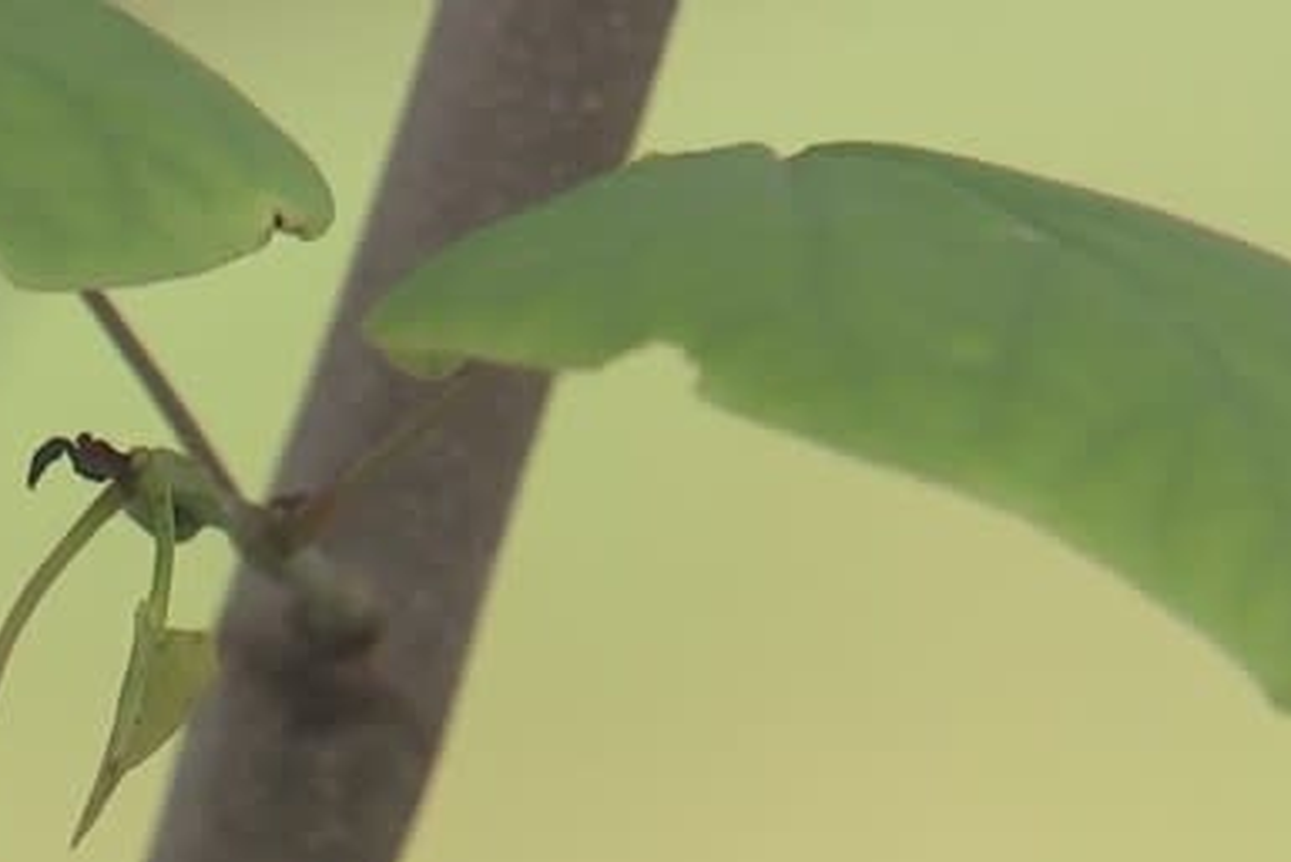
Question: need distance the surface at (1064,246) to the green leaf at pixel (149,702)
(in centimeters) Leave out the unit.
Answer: 4.9

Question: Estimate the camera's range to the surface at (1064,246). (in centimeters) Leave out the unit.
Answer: 30.7

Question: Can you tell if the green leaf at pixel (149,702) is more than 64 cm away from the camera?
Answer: No

